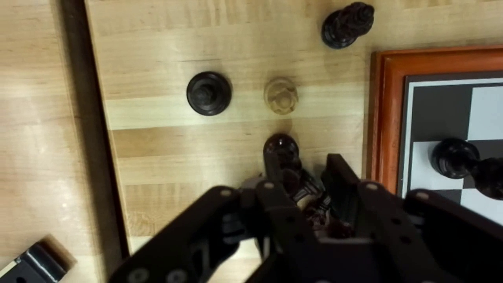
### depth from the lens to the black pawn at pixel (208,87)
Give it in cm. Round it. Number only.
23

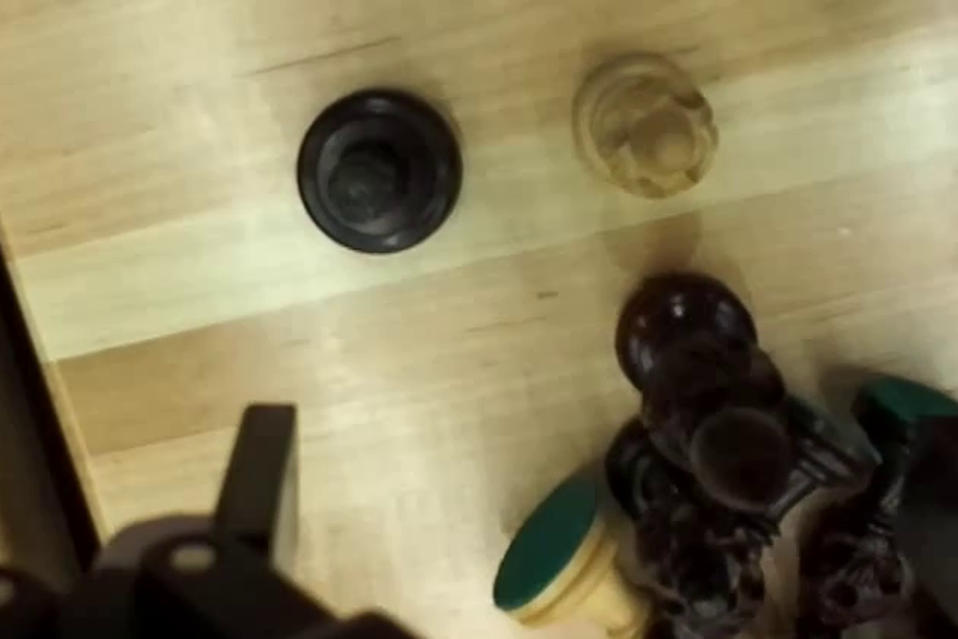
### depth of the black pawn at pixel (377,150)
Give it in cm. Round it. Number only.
24

